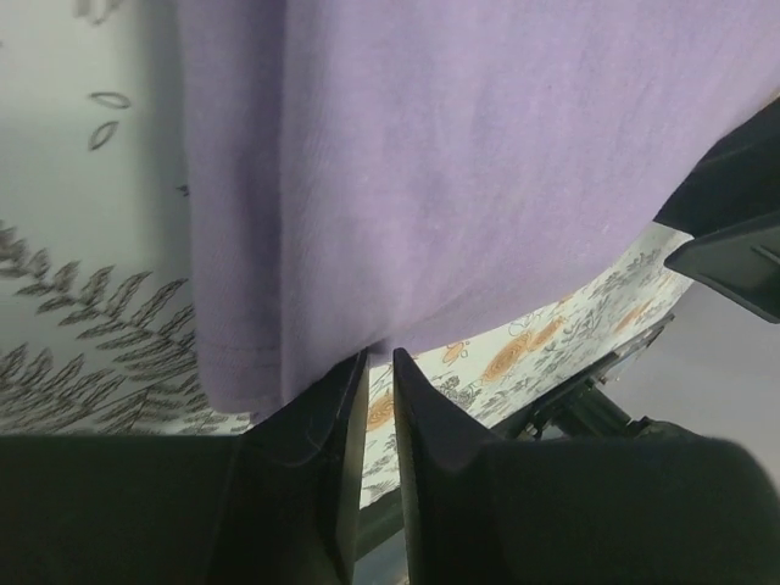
**Question:** how far is the purple fabric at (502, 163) off the gripper centerline, left or right?
(A) right by 1.2 inches
(B) left by 1.2 inches
**Answer:** (A)

